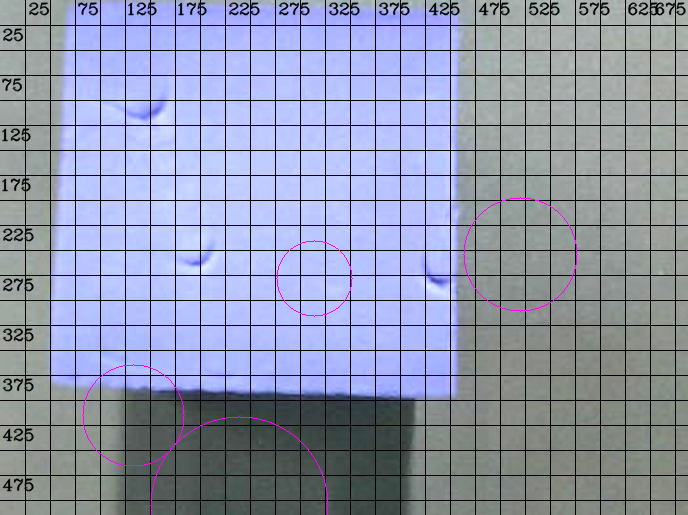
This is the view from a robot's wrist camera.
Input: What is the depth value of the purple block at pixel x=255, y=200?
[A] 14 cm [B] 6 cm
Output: [A]
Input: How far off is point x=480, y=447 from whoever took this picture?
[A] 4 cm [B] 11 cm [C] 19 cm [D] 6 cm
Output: [C]
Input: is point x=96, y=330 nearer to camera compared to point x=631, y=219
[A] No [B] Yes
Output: [B]
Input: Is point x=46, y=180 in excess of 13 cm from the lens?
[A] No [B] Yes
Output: [B]
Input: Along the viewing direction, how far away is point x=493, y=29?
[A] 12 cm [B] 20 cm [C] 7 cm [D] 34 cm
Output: [B]
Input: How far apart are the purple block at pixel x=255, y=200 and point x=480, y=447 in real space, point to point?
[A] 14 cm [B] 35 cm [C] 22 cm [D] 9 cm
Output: [D]
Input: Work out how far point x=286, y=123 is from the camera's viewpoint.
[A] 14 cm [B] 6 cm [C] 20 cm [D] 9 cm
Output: [A]
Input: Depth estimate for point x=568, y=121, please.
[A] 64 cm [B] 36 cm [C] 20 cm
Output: [C]
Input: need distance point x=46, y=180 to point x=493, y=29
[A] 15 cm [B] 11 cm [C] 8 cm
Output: [B]
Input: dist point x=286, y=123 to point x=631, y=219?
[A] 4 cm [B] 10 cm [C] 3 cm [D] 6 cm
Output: [B]
